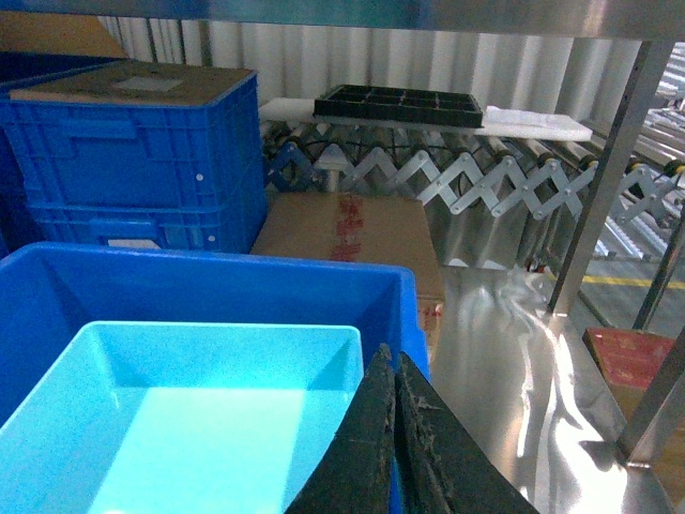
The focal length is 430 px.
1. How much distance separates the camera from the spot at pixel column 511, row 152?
108.9 centimetres
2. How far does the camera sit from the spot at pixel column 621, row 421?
76.1 centimetres
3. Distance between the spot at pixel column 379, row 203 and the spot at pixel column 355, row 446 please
101.1 centimetres
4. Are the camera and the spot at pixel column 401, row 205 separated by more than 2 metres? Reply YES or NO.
NO
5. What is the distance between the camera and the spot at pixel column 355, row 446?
6.9 centimetres
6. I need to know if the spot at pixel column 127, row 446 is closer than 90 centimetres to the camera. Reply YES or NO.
YES
